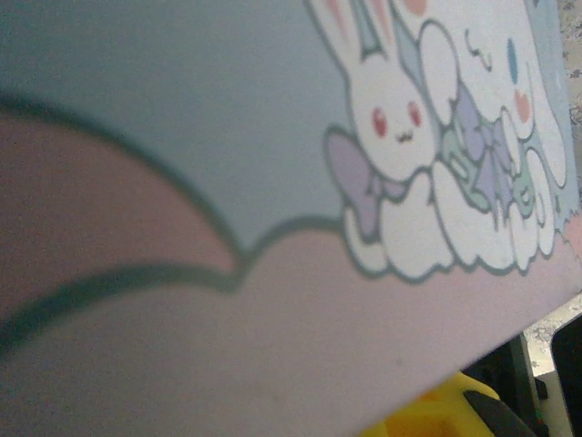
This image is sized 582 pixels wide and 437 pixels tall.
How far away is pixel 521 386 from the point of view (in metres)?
0.143
